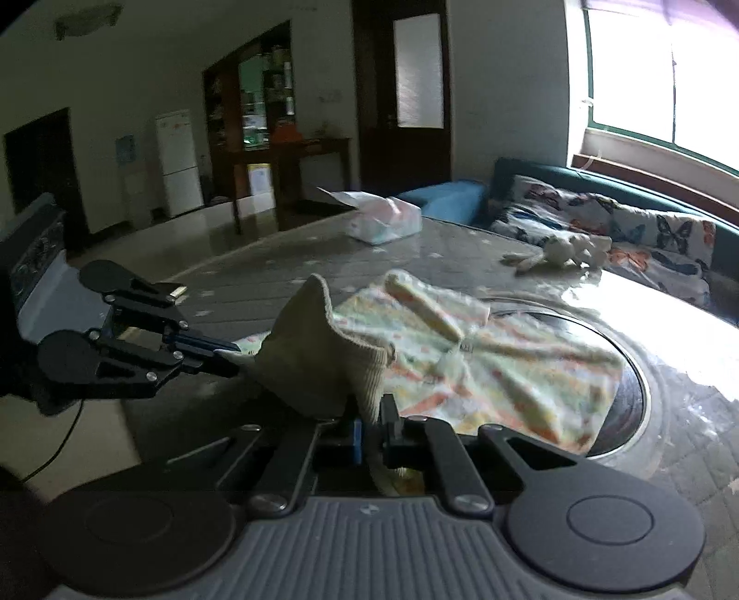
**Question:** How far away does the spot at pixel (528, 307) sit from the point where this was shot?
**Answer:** 42.7 cm

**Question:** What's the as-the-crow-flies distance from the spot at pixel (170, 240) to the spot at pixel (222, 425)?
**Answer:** 353.8 cm

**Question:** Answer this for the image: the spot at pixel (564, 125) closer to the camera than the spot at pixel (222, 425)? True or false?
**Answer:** false

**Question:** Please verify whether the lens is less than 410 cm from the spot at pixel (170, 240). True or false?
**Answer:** true

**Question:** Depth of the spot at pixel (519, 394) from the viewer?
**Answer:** 28.2 cm

